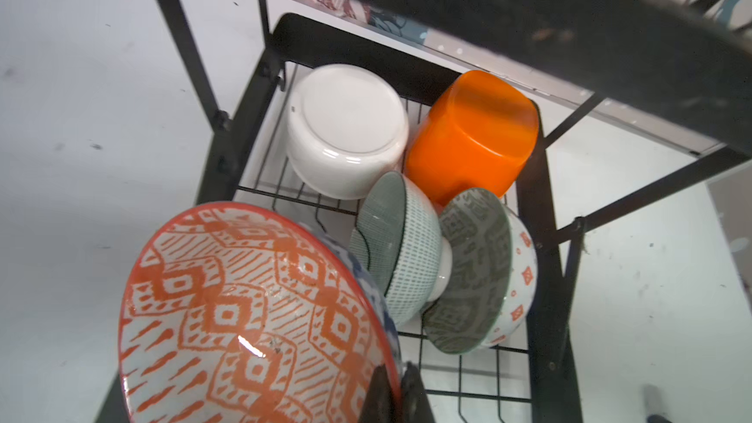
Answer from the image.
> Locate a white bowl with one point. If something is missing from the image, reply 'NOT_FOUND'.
column 346, row 129
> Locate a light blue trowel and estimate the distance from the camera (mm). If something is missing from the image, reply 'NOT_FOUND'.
NOT_FOUND
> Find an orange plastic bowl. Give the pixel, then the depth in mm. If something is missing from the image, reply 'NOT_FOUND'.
column 472, row 138, 233 millimetres
